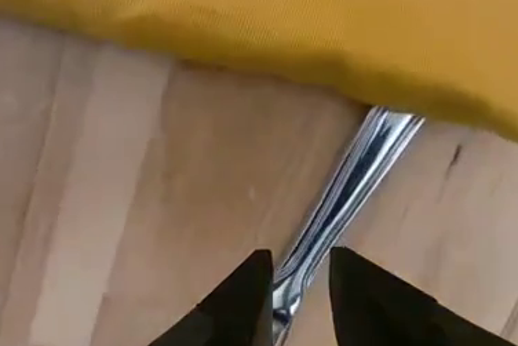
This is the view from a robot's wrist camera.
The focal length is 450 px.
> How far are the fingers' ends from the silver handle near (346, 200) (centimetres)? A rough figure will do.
4
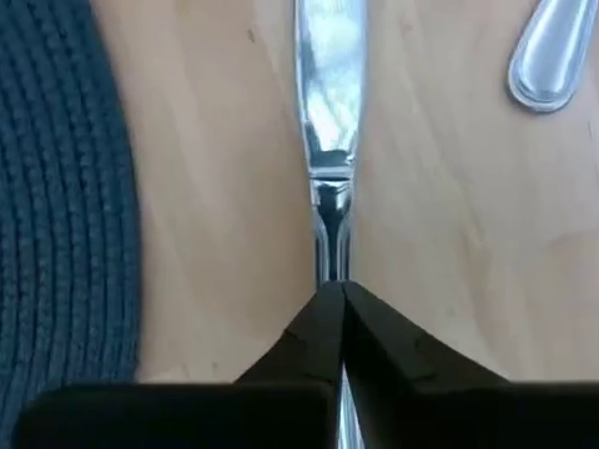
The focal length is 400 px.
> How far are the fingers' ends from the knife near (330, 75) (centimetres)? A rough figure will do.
6
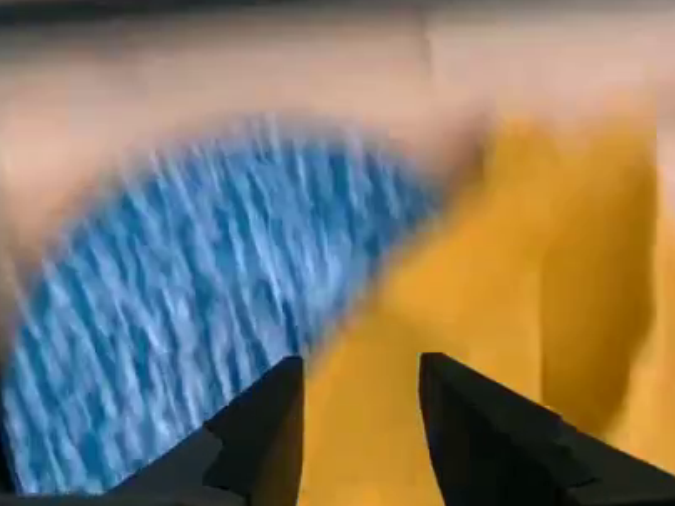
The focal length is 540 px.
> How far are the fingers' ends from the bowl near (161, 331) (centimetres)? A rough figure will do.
14
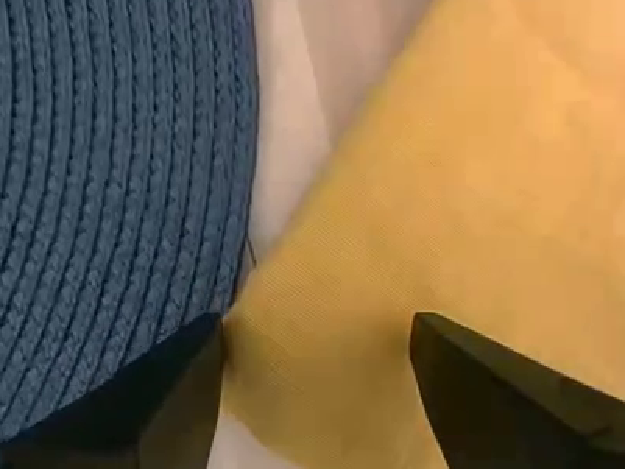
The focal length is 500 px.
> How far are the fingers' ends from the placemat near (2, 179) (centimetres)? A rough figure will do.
8
